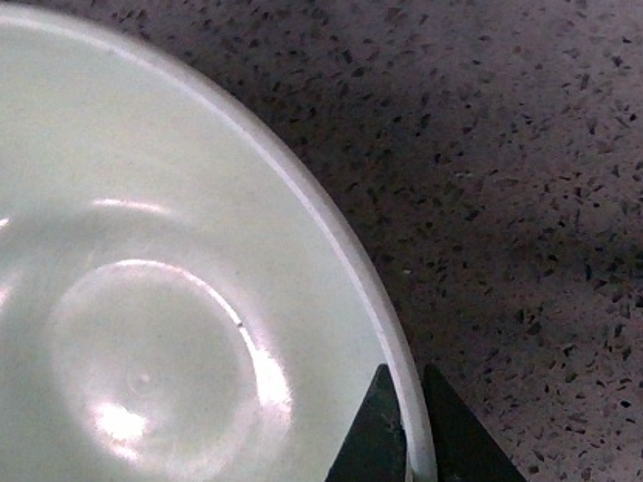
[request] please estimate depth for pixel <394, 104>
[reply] Approximately 13.4 cm
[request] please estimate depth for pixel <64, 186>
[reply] Approximately 12.6 cm
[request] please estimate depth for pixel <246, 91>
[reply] Approximately 14.1 cm
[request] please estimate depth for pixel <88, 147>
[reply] Approximately 11.6 cm
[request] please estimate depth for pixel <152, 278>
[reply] Approximately 13.4 cm
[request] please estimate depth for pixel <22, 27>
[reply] Approximately 7.9 cm
